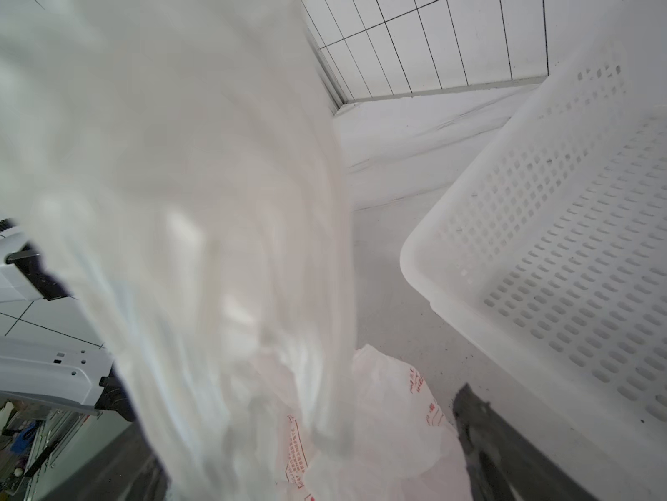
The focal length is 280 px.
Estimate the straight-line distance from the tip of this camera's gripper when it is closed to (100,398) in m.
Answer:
0.487

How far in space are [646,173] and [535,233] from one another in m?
0.104

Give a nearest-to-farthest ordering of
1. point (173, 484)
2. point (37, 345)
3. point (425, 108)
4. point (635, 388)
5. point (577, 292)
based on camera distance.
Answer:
point (173, 484), point (635, 388), point (577, 292), point (37, 345), point (425, 108)

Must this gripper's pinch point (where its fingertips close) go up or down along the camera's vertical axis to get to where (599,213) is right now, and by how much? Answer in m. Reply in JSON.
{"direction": "up", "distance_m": 0.085}

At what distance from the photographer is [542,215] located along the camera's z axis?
0.322 m

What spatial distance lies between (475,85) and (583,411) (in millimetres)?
537

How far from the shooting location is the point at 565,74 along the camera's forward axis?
285mm

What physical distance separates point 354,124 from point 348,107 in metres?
0.104

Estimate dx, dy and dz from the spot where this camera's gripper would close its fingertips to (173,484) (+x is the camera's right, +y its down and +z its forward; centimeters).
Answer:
(-4.2, 1.5, -1.4)

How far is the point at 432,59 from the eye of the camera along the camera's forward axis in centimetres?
55.2

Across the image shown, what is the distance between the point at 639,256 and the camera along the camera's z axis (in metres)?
0.264

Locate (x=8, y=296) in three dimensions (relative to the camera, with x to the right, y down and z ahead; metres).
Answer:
(-0.358, 0.047, 0.284)

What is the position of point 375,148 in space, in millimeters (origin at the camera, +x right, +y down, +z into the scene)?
(86, -202, 598)

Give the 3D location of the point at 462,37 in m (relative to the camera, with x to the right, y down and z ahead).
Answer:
(0.216, -0.334, 0.486)

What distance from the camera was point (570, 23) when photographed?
38.3 centimetres

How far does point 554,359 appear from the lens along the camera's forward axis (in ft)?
0.846

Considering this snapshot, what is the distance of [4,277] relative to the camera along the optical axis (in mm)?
271

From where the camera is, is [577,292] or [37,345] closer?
[577,292]

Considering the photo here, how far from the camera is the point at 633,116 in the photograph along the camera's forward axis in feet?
1.057

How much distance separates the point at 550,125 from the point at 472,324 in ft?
0.710

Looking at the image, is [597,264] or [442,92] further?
[442,92]

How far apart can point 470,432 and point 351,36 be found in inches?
29.32

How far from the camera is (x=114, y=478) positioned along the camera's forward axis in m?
0.062

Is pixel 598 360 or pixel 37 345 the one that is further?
pixel 37 345

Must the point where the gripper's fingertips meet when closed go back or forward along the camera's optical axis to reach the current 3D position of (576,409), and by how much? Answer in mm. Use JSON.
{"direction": "forward", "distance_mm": 66}

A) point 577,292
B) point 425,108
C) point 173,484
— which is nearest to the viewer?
point 173,484

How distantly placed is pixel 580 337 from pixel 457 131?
1.130ft
